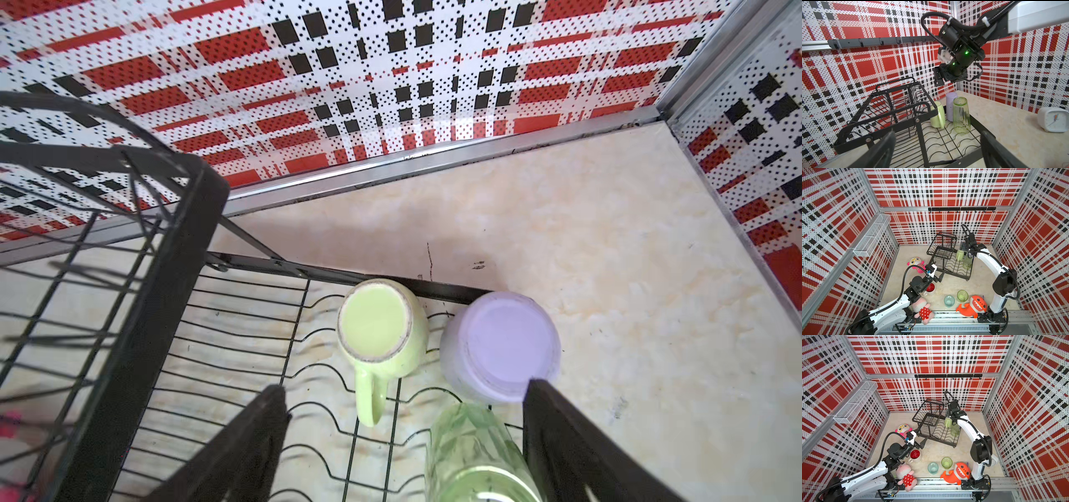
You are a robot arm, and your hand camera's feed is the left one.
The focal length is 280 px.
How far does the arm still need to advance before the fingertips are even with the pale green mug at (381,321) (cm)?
10.8cm

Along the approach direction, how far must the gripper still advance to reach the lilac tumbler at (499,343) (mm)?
73mm

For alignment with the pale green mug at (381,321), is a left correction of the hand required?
Yes

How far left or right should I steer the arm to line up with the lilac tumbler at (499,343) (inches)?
Right 2.4in

